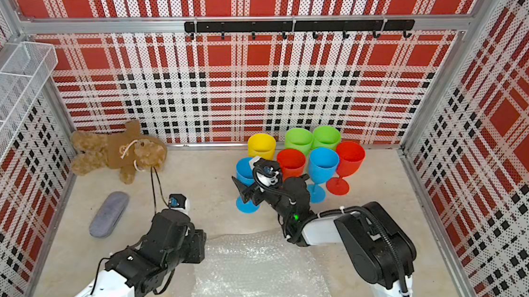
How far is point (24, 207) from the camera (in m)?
0.960
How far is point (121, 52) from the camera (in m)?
0.997
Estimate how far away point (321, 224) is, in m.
0.730
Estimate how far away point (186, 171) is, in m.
1.180
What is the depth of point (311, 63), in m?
1.034
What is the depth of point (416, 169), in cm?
122.4
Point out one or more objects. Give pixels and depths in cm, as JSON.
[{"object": "red glass in bubble wrap", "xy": [350, 156], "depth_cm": 98.9}, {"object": "purple glass in bubble wrap", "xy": [111, 208], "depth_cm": 103.5}, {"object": "brown teddy bear", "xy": [130, 152], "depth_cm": 111.6}, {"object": "black hook rail", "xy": [377, 26], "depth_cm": 90.4}]
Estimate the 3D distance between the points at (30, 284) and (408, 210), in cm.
113.5
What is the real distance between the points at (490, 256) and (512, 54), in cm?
50.0
